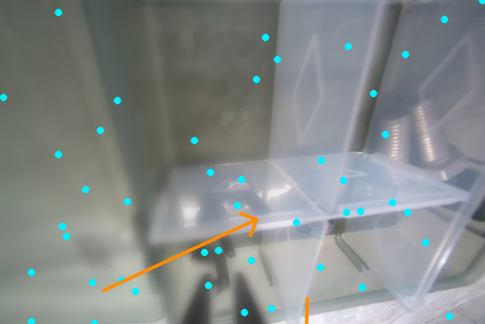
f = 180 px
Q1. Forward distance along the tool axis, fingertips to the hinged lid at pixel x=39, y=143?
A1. roughly 3.3 cm

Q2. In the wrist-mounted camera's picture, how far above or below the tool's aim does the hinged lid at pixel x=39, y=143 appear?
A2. 5.9 cm up

